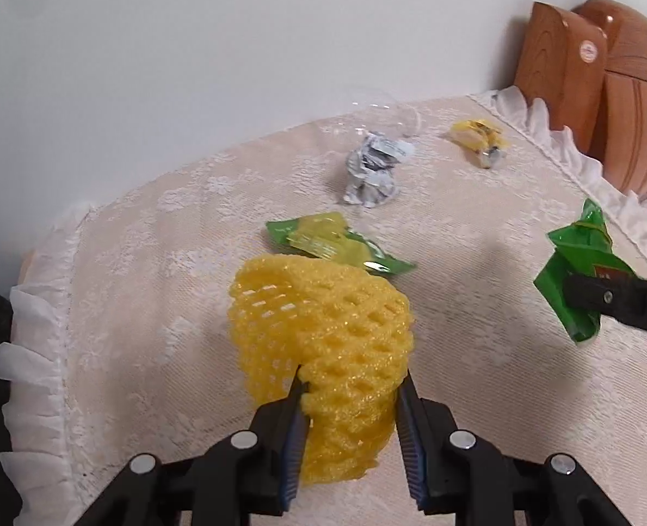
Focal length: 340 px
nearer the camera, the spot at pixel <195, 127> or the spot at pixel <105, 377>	spot at pixel <105, 377>
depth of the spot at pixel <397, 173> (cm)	32.2
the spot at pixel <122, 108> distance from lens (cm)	27.9
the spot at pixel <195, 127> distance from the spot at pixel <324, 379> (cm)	33.8
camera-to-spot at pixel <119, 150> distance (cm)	30.9
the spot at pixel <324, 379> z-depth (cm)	9.4
